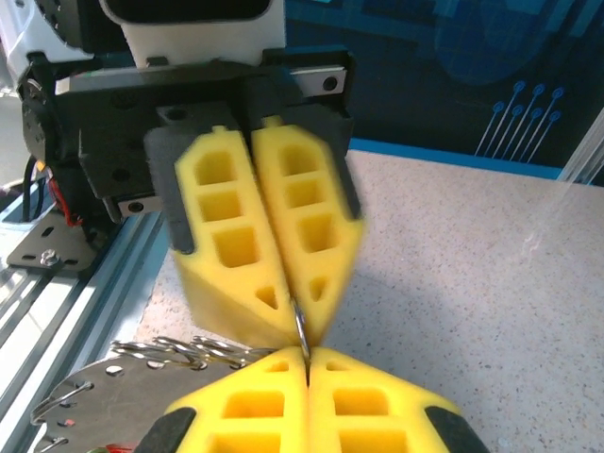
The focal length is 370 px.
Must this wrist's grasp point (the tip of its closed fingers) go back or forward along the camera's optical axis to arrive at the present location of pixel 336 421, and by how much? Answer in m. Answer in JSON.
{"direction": "back", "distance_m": 0.033}

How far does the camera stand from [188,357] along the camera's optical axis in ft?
0.33

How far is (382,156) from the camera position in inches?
24.30

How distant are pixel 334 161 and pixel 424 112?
2.019 feet

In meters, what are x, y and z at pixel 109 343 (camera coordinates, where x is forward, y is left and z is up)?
(0.285, 0.150, -0.088)

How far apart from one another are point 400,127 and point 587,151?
0.35m

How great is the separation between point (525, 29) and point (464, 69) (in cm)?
9.9

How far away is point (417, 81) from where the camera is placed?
622 millimetres

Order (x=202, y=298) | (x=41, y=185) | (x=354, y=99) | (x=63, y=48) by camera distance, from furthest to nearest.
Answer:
(x=354, y=99), (x=41, y=185), (x=63, y=48), (x=202, y=298)

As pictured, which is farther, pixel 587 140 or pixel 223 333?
pixel 587 140

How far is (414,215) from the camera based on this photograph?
48.8 centimetres

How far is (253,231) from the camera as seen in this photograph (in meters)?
0.10

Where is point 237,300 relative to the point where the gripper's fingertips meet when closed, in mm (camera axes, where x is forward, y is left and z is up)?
(-4, 17, 18)

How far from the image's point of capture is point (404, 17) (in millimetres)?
561

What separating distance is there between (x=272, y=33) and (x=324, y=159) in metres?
0.05

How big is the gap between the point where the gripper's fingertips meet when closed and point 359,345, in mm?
233

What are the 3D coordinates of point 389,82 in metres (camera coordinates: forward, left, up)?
(0.622, -0.145, 0.250)

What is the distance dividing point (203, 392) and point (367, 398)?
0.03 m

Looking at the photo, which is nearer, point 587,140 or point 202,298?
point 202,298

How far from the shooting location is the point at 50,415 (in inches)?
4.54

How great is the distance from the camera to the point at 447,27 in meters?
0.57

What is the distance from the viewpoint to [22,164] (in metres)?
0.44

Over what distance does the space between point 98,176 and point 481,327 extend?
1.145 ft

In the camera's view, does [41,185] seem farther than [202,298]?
Yes

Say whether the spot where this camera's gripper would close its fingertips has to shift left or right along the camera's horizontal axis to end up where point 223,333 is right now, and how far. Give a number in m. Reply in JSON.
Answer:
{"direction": "left", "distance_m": 0.024}

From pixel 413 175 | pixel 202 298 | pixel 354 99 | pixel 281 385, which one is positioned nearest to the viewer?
pixel 281 385

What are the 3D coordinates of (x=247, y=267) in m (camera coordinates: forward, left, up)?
(0.092, 0.014, -0.009)
